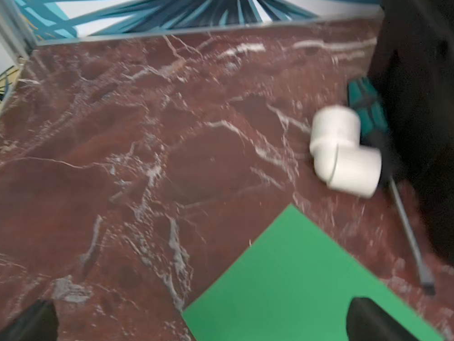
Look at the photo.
What depth would a depth sensor at the camera report for the paper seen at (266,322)?
It's 20.5 centimetres away.
What's the left-right separation from the fingertips to the paper?
4.4 centimetres right to line up with the paper.
To have my jaws aim straight at the paper, which way in my camera view: up or down?
Down from the camera's view.
